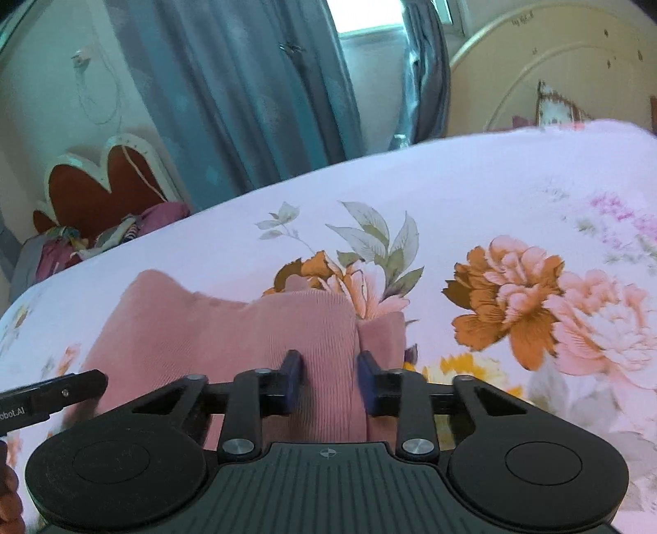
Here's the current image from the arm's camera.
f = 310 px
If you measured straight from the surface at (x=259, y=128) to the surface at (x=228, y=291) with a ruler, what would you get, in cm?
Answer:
103.7 centimeters
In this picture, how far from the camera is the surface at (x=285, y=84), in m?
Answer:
0.951 meters
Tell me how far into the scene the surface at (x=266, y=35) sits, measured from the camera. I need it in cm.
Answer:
80.6 centimeters
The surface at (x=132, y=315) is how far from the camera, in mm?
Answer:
197 millimeters
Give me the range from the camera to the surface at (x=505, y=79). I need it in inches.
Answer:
33.0 inches
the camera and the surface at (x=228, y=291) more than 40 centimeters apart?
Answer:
no
